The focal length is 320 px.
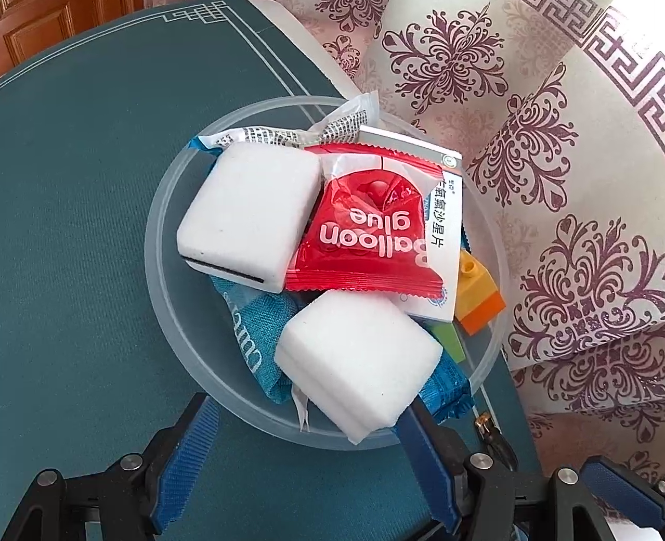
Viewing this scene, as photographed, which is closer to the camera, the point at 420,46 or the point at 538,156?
the point at 538,156

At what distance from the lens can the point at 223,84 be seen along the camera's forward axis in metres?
0.23

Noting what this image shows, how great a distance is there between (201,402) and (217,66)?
0.29m

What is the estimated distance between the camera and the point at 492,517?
1.86 inches

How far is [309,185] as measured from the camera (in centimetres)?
12.8

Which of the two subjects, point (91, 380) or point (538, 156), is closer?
point (91, 380)

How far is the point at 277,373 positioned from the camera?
0.413 ft

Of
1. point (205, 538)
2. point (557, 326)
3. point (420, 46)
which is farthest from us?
point (420, 46)

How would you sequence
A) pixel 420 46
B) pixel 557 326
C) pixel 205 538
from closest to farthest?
1. pixel 205 538
2. pixel 557 326
3. pixel 420 46

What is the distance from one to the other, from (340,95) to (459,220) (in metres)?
0.17

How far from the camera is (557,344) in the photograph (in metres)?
0.17

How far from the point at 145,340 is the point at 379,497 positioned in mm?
166

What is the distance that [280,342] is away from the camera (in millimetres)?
110

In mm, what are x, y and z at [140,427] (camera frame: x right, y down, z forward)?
(-103, 82, 133)

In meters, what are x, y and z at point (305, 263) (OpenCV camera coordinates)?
(-0.010, -0.003, 0.121)

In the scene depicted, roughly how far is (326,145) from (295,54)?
218 mm

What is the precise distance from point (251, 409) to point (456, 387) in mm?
96

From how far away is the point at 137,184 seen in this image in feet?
0.60

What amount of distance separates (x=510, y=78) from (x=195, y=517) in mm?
408

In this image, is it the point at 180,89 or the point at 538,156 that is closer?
the point at 538,156

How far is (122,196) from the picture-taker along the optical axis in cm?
17.6

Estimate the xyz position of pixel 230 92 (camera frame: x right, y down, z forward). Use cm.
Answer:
(-8.2, -15.4, 23.2)

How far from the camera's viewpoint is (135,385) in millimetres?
141
